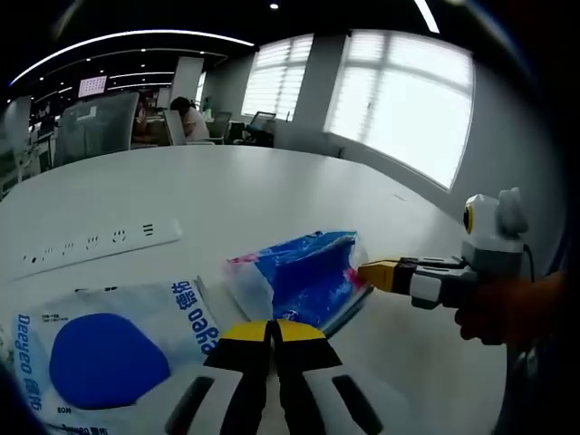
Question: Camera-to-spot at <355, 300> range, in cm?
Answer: about 18.6 centimeters

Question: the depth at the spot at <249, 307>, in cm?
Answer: about 13.7 centimeters

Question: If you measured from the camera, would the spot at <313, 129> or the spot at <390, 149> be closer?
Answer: the spot at <390, 149>

